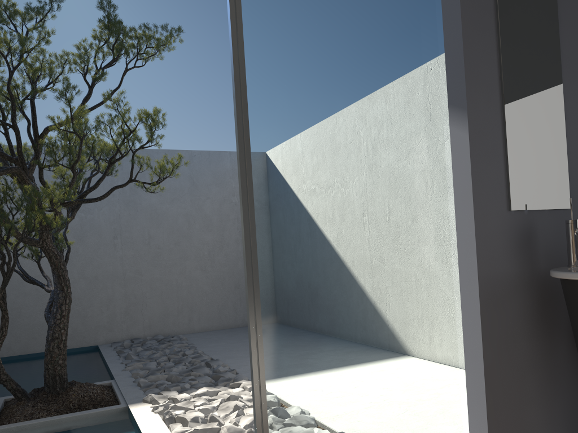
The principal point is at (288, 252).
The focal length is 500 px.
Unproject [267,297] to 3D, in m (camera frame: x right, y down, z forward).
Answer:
(-0.07, 0.15, 1.68)

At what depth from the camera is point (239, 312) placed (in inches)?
306

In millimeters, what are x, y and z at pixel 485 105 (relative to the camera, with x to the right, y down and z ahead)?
(769, -577, 1957)

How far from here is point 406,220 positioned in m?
1.92

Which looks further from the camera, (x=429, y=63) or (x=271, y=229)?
(x=429, y=63)

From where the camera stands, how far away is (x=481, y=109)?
1.95 m

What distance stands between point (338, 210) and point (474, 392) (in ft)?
2.98

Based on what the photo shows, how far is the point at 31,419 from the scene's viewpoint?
3722mm

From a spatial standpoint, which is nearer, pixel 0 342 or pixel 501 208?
pixel 501 208

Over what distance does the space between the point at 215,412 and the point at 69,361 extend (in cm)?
340

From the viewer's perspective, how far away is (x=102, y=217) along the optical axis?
699 cm

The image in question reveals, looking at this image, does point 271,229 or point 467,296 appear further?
point 467,296

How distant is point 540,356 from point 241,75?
1.61m

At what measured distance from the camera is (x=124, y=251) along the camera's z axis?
7.09m

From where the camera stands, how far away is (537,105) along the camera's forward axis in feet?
6.77

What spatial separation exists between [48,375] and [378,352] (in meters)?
3.14

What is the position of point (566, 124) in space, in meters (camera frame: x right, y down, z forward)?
(1.20, -0.55, 2.15)

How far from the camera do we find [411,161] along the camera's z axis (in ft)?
6.37

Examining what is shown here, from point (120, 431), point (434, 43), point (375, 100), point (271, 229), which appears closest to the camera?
point (271, 229)

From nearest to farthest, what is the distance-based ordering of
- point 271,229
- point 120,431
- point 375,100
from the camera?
point 271,229, point 375,100, point 120,431

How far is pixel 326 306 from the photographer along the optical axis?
5.80ft

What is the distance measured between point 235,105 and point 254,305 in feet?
2.17

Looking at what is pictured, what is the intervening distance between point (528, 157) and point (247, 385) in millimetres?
2873
